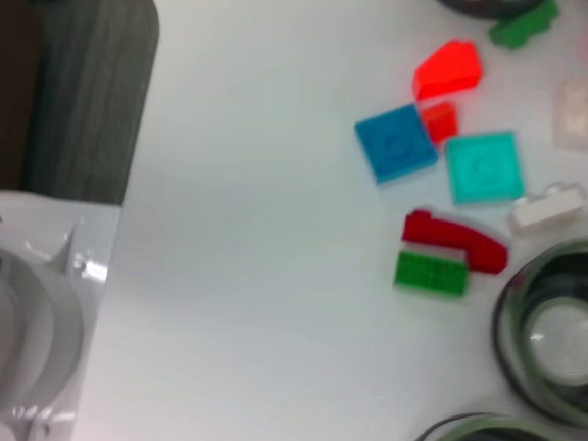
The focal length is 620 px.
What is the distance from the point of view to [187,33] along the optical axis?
34.6 cm

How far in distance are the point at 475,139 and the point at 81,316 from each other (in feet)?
2.070

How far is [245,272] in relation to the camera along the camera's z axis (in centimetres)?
30.4

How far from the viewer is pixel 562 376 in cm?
28.0

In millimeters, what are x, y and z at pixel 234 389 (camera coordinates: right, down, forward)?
(-28, 79, 288)

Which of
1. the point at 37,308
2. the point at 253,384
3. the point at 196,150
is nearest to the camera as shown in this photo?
the point at 253,384

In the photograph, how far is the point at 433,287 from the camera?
0.941 feet

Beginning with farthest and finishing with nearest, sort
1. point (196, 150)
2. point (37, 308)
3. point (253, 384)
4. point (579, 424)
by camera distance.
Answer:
point (37, 308) → point (196, 150) → point (253, 384) → point (579, 424)

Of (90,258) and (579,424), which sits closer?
(579,424)

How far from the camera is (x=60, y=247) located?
84.0 centimetres

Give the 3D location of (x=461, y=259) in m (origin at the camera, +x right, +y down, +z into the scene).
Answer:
(0.081, 0.019, 0.297)

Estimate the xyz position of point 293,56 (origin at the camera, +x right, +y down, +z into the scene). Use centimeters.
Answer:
(0.0, -8.9, 33.8)

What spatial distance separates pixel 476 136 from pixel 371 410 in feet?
0.468

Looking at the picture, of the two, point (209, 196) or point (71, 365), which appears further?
point (71, 365)

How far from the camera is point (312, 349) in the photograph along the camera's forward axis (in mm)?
291

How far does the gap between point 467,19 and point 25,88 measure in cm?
104.2

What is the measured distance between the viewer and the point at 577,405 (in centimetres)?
27.3

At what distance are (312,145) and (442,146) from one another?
0.066 m

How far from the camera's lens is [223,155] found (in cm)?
32.3

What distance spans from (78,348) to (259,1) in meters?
0.581

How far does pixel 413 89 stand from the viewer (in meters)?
0.323

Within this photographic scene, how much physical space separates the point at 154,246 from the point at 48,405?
1.762 feet

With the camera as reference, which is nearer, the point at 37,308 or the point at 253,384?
the point at 253,384
